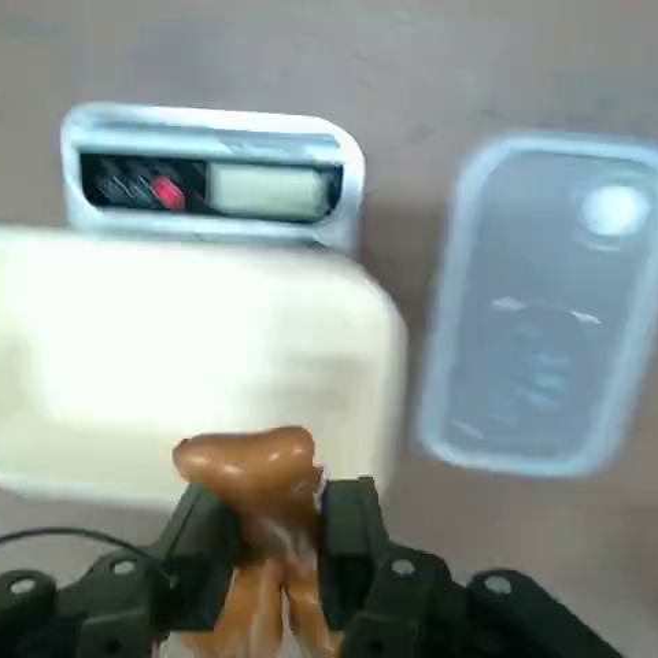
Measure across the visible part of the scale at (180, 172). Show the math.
Actual span: about 15.4 cm
Edges: (63, 163), (363, 186)
Span in the image = sqrt((363 - 63)^2 + (186 - 163)^2) = 301 px
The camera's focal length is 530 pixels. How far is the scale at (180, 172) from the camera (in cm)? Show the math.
Distance = focal length * actual span / span in the image = 530 * 15.4 / 301 = 27.1 cm
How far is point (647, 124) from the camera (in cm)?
25.7
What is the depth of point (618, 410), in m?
0.307
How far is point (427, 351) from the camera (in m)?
0.306
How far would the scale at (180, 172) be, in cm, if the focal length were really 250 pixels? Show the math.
Distance = focal length * actual span / span in the image = 250 * 15.4 / 301 = 12.8 cm
